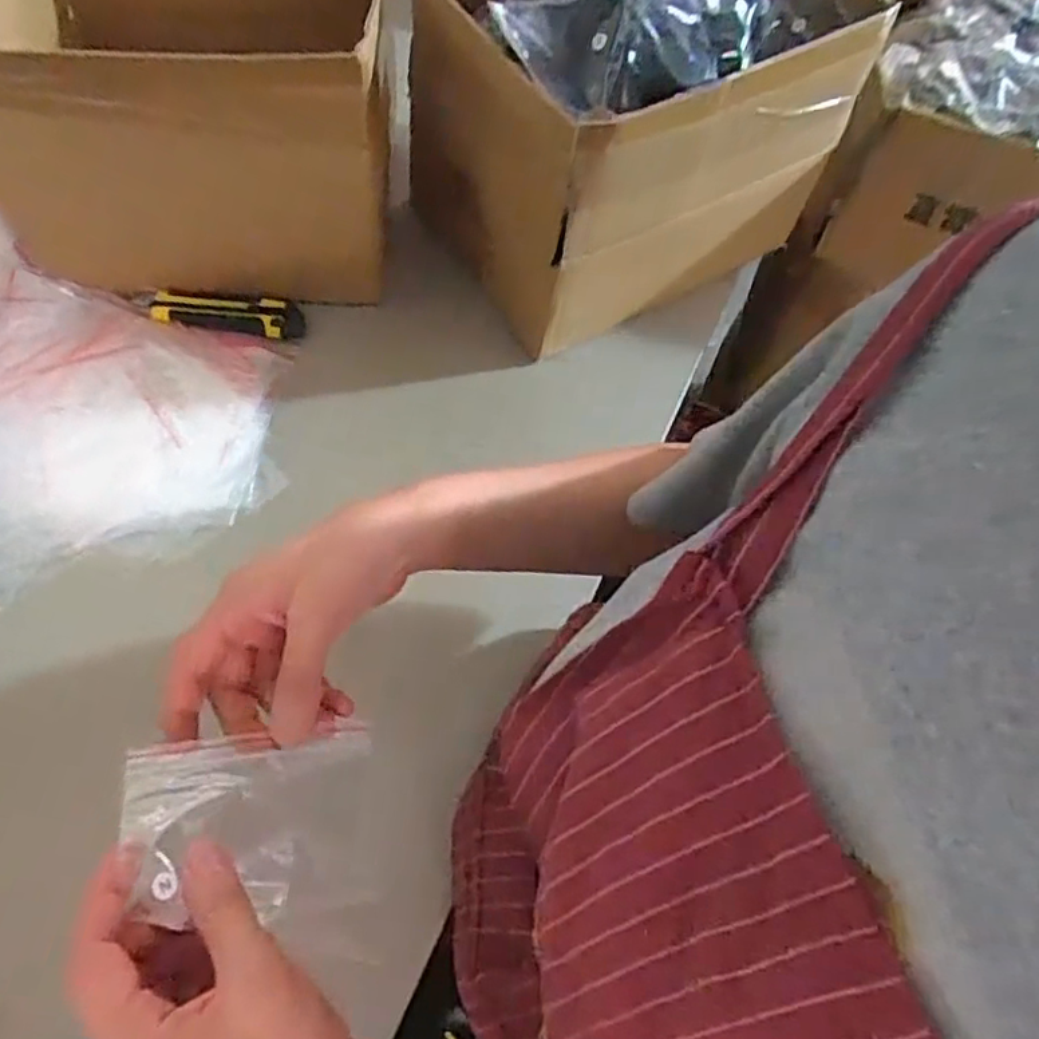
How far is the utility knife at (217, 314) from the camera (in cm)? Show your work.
Edge pixels: (130, 299), (306, 324)
True size parallel to the image plane ≈ 16.4 cm
Size in the image = √((306 − 130)² + (324 − 299)²) = 178 px
Focal length ≈ 780 px
Depth = focal length × true size ÷ size in the image = 780 × 16.4 ÷ 178 = 71.9 cm
